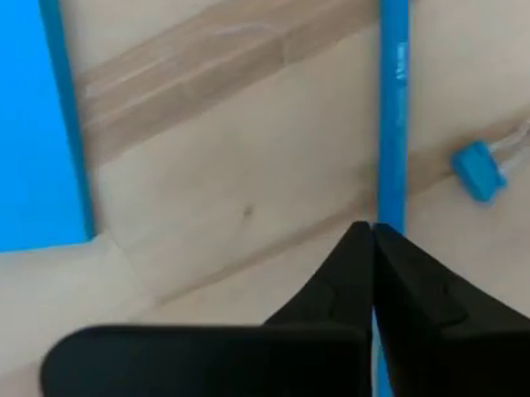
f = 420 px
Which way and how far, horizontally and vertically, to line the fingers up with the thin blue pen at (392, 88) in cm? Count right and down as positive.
0.6, -3.7

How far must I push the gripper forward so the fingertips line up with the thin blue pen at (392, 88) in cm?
1.4

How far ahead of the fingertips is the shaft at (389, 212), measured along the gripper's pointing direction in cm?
0.6

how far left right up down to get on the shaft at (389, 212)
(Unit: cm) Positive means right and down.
0.6, -0.4

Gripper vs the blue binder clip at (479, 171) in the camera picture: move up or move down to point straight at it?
up

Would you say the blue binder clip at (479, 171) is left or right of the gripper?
right

